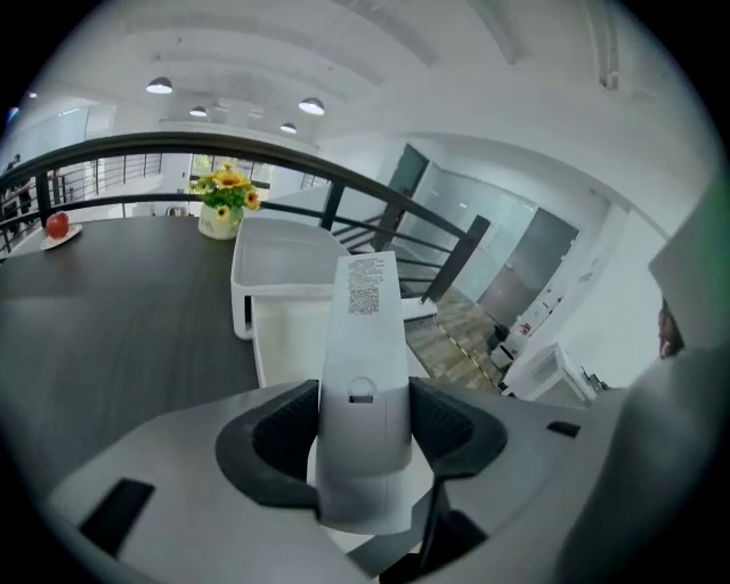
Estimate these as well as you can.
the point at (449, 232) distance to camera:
1.38m
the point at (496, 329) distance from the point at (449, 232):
1.75m
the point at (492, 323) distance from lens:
2.94m
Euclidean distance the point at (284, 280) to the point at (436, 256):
4.59m
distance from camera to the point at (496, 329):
2.13m
